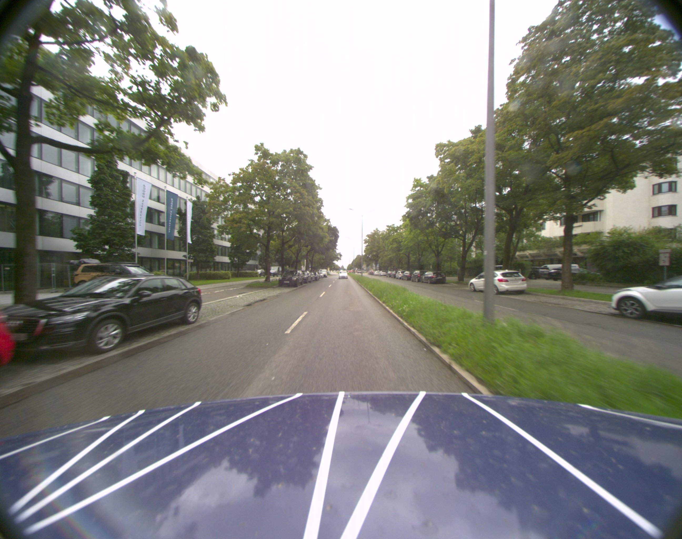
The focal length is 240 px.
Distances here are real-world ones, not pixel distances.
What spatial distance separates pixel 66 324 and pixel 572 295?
63.9 ft

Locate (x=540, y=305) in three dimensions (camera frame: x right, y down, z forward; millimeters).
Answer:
(9365, 1581, 11325)

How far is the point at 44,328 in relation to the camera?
4.10m

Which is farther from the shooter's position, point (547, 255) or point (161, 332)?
point (547, 255)

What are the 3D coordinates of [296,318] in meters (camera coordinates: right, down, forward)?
(-1.65, 1.65, 8.62)

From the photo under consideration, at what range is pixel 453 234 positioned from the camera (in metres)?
26.3

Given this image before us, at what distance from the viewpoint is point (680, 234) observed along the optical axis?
28.6 m

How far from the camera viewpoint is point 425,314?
237 inches

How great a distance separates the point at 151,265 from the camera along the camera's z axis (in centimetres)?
3148

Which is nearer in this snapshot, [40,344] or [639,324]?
[40,344]

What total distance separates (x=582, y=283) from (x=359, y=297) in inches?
769

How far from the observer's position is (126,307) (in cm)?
523

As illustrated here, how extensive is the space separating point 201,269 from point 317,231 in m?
26.8

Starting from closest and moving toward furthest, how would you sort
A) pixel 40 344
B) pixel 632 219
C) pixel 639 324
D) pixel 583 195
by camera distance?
pixel 40 344, pixel 639 324, pixel 583 195, pixel 632 219

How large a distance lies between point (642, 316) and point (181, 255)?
45589 mm

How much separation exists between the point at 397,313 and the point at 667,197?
145 feet

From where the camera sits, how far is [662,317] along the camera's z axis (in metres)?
7.23

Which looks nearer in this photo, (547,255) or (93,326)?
(93,326)

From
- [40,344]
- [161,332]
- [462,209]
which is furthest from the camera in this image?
[462,209]

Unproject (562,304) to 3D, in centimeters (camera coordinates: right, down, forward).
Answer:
(1062, 155, 1157)

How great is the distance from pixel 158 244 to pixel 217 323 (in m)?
32.8

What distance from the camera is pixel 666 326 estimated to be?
7193 mm

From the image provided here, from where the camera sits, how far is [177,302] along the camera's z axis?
22.3 feet
